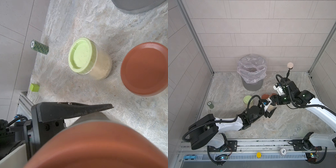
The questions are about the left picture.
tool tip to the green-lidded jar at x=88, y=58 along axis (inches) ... 7.7
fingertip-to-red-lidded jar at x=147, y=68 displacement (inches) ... 3.2 to the right, 1.7 up and 4.6 forward
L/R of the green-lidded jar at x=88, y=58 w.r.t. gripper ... left
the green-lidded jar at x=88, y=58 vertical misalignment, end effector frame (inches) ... 1.7 up
